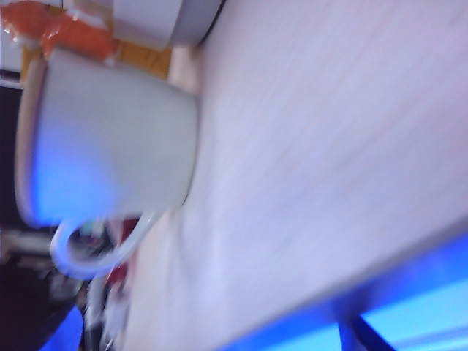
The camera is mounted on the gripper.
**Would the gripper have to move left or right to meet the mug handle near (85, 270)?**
Left

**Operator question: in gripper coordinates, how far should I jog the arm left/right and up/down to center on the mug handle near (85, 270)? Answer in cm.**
Left by 8.8 cm, down by 7.8 cm

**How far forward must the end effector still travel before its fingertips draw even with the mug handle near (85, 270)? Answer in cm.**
8.2 cm

